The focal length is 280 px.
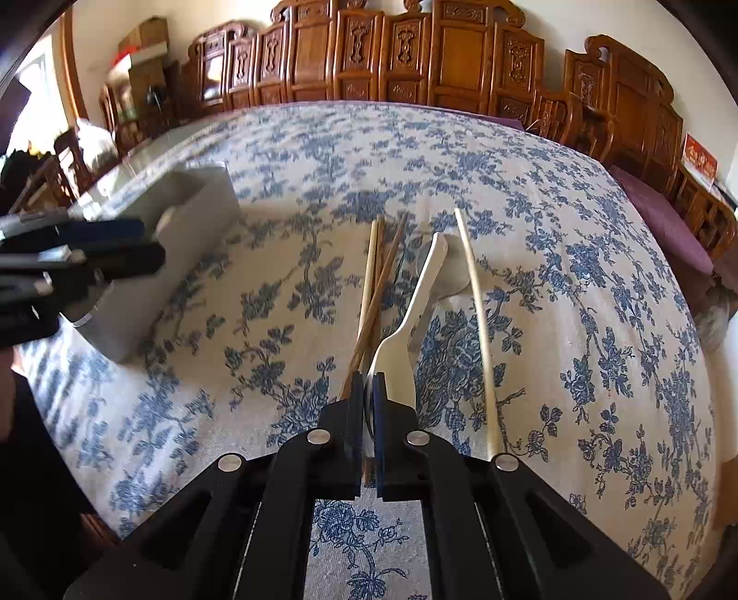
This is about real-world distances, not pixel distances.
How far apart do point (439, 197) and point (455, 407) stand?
0.698 feet

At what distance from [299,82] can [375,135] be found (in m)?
1.13

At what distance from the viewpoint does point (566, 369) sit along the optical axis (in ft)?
0.50

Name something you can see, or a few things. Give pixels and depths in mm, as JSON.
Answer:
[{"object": "metal spoon", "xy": [450, 277], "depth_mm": 197}, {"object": "tray", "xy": [194, 203], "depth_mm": 196}, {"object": "white plastic spoon", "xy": [415, 305], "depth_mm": 165}]

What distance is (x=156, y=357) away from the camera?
0.17m

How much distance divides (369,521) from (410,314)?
0.372ft

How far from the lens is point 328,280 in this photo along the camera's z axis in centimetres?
20.3

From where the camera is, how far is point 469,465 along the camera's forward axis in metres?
0.07

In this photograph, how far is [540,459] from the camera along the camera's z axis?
0.397 ft

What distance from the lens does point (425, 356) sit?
6.49 inches

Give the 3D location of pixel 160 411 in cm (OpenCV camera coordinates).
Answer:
(-13.5, 6.5, 14.1)

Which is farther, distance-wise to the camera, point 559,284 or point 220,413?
point 559,284

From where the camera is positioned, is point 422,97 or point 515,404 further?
point 422,97

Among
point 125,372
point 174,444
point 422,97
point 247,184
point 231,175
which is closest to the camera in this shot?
point 174,444

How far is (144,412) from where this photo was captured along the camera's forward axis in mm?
140

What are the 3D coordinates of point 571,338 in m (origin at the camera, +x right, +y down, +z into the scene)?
(0.148, 0.019, 0.166)

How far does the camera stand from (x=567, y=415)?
134mm
